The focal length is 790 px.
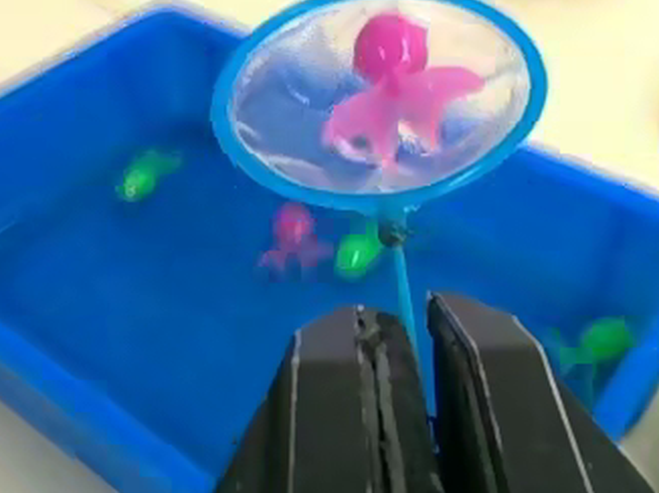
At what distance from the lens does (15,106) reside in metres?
0.345

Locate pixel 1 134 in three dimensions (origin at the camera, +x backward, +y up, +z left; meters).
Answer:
(-0.344, 0.048, 0.139)

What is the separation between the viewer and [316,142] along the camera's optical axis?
0.592ft

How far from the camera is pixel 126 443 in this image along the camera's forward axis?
0.739 feet

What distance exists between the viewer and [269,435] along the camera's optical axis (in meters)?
0.066

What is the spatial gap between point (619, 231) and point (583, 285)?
0.030m

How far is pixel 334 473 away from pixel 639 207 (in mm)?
243

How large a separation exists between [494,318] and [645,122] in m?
0.399

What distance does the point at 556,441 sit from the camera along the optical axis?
6.4 centimetres

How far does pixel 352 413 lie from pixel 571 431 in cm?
1.9

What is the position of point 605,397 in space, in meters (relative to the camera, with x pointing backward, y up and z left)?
(-0.227, -0.044, -0.081)

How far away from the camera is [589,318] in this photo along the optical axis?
0.998 feet

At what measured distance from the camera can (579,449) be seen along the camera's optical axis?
6.4 cm

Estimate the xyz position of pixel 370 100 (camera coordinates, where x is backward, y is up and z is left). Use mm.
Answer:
(-185, 34, -10)

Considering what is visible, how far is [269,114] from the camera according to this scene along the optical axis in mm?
186

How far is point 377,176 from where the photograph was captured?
0.559 ft

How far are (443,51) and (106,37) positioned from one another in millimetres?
228
